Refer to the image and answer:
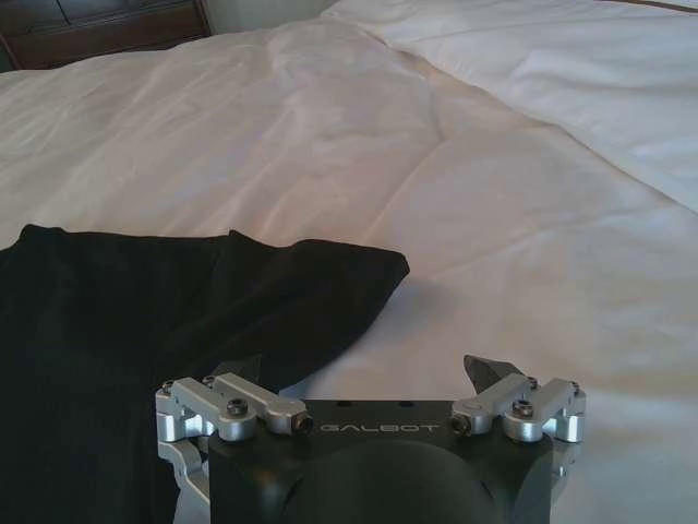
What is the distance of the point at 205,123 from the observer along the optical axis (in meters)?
0.592

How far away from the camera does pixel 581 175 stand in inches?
13.44

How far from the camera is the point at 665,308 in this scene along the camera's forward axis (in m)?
0.230

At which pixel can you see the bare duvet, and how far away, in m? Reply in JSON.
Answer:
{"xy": [513, 218], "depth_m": 0.308}

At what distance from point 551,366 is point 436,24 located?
628 mm

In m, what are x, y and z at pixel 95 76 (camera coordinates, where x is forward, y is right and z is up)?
(1.007, -0.592, 0.450)

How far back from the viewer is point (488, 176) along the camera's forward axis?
13.94 inches

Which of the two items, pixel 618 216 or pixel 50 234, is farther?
pixel 50 234

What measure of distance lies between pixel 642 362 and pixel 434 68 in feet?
1.958

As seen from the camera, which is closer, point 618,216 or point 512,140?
point 618,216

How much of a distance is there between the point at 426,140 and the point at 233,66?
2.027ft

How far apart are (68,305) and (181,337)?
0.107 m

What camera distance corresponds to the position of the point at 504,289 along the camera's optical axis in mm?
261

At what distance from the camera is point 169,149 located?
1.746 feet

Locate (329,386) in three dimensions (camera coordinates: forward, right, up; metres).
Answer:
(0.227, -0.007, -0.064)

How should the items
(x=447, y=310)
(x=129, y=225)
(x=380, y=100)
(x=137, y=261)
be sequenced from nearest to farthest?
(x=447, y=310) < (x=137, y=261) < (x=129, y=225) < (x=380, y=100)

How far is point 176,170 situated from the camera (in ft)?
1.588

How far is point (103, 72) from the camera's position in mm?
1038
